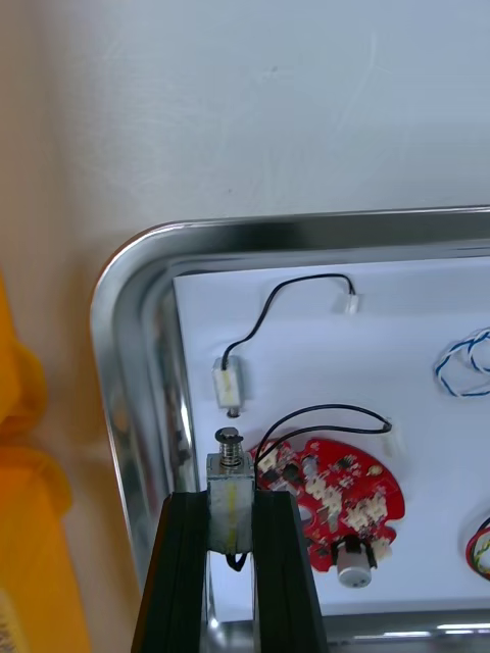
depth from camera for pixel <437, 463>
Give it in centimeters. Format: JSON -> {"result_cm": 19.7}
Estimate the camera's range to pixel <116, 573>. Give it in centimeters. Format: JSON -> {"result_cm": 23.0}
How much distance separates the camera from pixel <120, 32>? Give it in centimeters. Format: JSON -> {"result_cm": 14.1}
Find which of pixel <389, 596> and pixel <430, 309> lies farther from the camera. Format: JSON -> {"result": "pixel <389, 596>"}
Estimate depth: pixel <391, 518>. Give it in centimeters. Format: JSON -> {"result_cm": 19.3}
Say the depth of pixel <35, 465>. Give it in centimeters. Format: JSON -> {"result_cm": 19.6}
